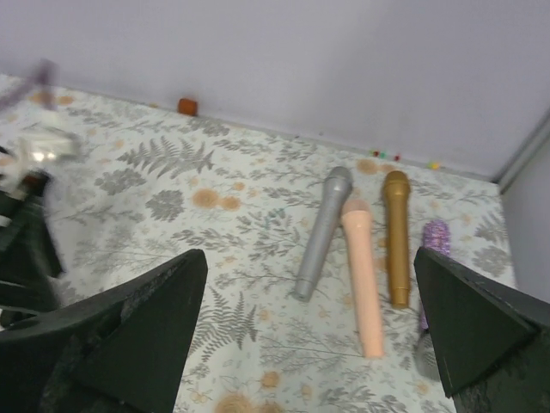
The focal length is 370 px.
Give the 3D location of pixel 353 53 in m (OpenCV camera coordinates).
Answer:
(0.124, -0.238, 0.573)

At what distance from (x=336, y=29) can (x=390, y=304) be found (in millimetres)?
410

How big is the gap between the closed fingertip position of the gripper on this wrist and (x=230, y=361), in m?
0.357

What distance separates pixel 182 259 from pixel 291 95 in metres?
0.571

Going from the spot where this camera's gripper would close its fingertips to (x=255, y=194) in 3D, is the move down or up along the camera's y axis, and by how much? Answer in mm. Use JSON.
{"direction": "up", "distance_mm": 40}

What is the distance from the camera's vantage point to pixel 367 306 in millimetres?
477

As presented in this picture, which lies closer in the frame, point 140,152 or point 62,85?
point 140,152

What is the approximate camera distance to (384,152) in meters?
0.705

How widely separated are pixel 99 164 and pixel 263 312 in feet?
1.211

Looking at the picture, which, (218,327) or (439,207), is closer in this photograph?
(218,327)

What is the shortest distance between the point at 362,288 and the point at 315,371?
122 millimetres

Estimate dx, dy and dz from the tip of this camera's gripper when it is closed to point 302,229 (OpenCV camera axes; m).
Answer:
(0.031, 0.016, 0.432)

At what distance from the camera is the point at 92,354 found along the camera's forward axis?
3.06 inches

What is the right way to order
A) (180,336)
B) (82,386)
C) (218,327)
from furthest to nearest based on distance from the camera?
(218,327) > (180,336) > (82,386)

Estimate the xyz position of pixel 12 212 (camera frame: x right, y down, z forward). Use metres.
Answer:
(-0.232, 0.006, 0.353)

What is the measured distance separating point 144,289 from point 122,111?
693 millimetres

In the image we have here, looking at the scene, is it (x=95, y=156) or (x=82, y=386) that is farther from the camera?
(x=95, y=156)

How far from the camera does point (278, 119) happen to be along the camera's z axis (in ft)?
2.319

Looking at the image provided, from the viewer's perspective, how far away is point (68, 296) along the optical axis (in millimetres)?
497

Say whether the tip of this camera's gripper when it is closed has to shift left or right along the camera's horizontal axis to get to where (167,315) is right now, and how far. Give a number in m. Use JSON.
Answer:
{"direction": "left", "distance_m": 0.046}

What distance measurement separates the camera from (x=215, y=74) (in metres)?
0.665

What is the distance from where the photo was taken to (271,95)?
2.191 feet

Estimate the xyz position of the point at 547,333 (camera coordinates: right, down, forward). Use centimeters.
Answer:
(4.9, 2.3, 6.2)

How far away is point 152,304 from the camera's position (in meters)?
0.105

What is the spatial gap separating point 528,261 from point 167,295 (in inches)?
24.68

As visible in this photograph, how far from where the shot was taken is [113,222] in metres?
0.570

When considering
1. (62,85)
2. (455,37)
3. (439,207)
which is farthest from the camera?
(62,85)
